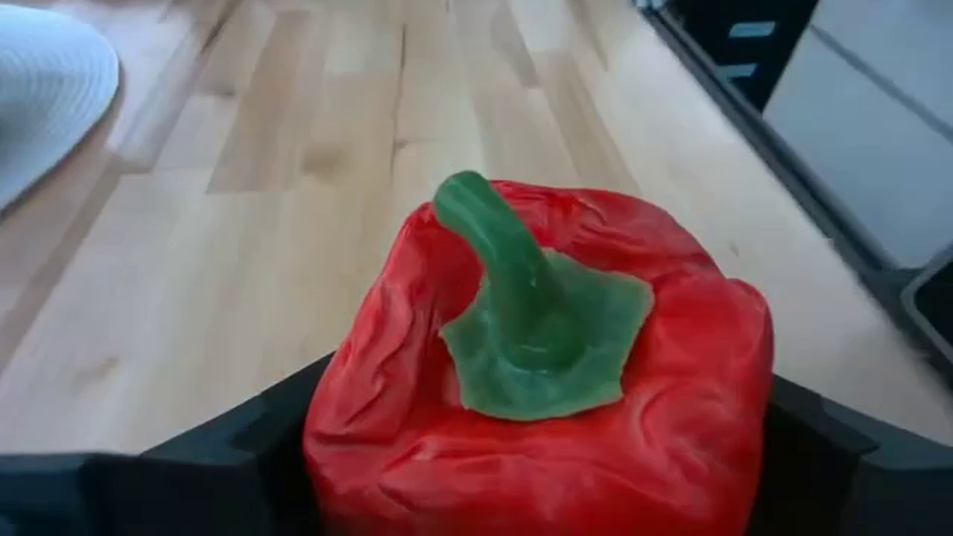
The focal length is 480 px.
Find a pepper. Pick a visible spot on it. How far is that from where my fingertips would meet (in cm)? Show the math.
Where the fingertips would meet: pixel (525, 357), depth ~ 11.0 cm
Pepper: pixel (541, 401), depth ~ 6.9 cm
Ahead = object depth - fingertip depth = 6.9 - 11.0 = -4.1 cm
Right of the fingertips ~ -0.1 cm
Down from the fingertips ~ -0.1 cm
Straight-line distance = sqrt(ahead**2 + right**2 + down**2) = sqrt((-4.1)**2 + (-0.1)**2 + (-0.1)**2) = 4.1 cm
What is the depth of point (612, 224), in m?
0.086
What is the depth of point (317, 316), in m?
0.192
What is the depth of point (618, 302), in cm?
7.7
